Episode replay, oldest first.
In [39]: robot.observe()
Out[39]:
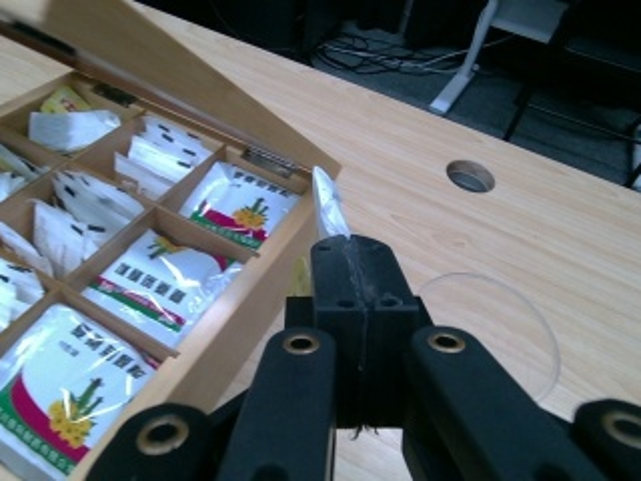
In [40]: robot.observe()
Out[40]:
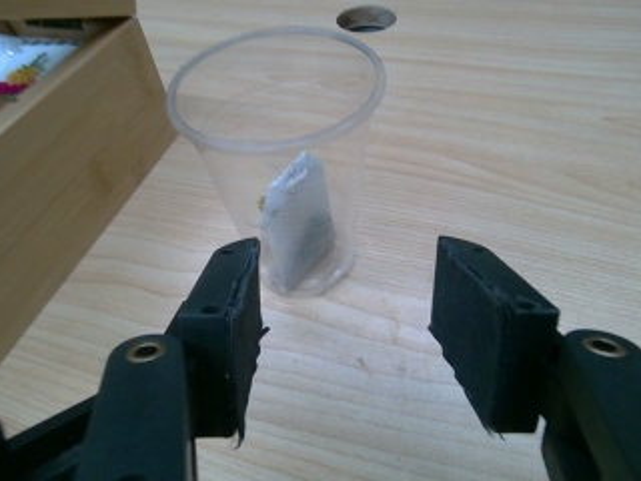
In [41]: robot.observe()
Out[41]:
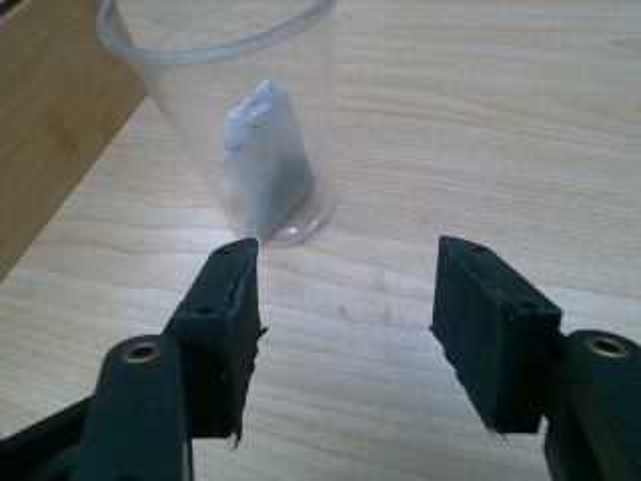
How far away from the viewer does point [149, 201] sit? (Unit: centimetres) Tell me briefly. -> 20.7 cm from the camera.
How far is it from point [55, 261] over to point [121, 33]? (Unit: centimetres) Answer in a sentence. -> I'd say 11.5 cm.
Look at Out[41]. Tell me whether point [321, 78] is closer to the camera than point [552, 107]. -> Yes
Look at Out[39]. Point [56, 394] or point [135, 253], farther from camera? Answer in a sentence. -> Point [135, 253] is the farther one.
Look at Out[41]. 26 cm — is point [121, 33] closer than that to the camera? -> Yes
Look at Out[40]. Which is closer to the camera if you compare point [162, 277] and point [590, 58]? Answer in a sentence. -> That's point [162, 277].
